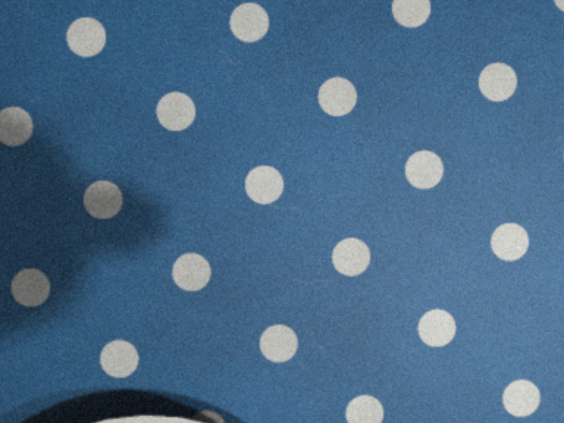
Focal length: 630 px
From where the picture was taken, the point at (473, 372) is about 26 centimeters away.
In the real scene, the point at (216, 310) and the point at (99, 37) are separated by 11 centimeters, point to point.
The point at (93, 284) sits 24 centimeters from the camera.
The camera is separated from the point at (71, 134) by 24 centimeters.
The z-distance from the camera to the point at (99, 37) is 23 centimeters.
Seen from the camera, the point at (216, 310) lies at a depth of 25 centimeters.
The vector from the point at (473, 372) to the point at (71, 134) has a length of 18 centimeters.
